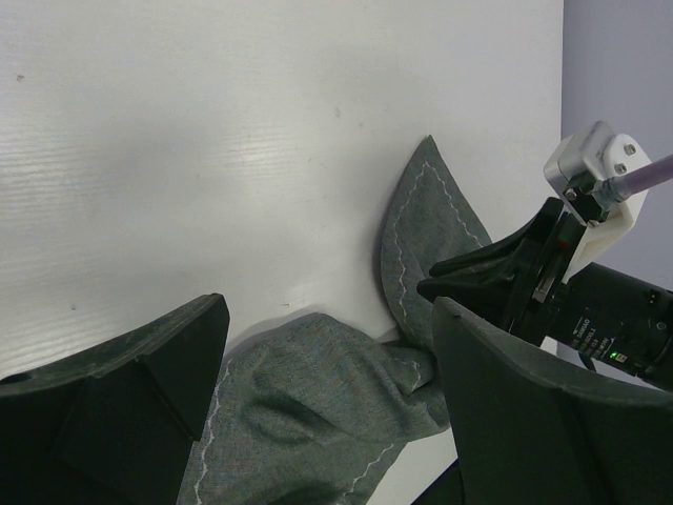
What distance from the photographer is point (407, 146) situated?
422 mm

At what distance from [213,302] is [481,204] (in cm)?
46.5

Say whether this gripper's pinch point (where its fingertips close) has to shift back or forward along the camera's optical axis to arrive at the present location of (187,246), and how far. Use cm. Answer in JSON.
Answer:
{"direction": "forward", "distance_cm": 12.9}

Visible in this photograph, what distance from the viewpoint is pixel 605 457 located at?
54 mm

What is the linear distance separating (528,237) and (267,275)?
190 mm

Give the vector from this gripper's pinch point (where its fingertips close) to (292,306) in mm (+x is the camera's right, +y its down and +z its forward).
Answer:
(-36, 25, 194)

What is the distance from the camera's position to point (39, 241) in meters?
0.22

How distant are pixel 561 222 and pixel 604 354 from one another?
0.270 feet

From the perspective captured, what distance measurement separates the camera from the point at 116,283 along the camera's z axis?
250 millimetres

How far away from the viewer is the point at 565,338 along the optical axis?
0.26 metres

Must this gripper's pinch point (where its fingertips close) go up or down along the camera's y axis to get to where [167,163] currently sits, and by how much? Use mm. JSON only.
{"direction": "up", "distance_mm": 76}

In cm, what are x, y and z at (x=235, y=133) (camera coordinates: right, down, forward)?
(-7.6, -8.8, 29.3)

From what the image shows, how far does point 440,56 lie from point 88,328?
418mm

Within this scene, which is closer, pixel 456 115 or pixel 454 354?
pixel 454 354

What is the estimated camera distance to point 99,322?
0.805 feet

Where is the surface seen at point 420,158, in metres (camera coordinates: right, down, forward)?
(0.084, -0.104, 0.437)

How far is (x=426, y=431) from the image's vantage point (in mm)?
395

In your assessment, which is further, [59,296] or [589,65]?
[589,65]

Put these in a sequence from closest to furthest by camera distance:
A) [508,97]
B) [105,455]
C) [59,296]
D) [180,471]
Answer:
[105,455] → [180,471] → [59,296] → [508,97]

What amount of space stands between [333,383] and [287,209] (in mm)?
149

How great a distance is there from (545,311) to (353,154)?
0.21 meters

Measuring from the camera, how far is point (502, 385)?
8.3cm

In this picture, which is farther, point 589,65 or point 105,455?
point 589,65

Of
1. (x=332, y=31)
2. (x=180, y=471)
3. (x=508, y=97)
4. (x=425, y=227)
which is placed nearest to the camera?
(x=180, y=471)

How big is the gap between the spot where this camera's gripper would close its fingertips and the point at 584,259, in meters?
0.17

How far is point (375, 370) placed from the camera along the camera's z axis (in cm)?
36.4

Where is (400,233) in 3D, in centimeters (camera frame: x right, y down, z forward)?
(6.0, -2.4, 42.0)
